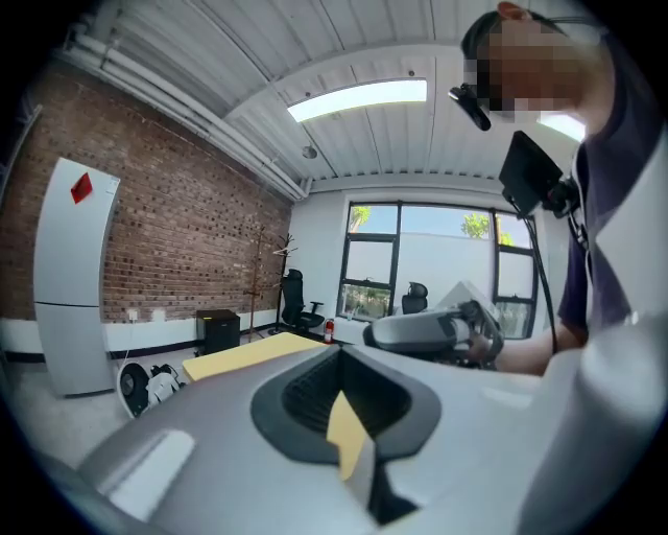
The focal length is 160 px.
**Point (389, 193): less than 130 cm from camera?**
No

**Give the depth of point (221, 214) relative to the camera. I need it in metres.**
1.70 m

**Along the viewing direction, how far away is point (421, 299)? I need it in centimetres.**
149 cm

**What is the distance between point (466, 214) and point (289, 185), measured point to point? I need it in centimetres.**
294 cm

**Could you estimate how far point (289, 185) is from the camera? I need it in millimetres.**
2341 mm

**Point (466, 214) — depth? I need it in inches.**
82 in

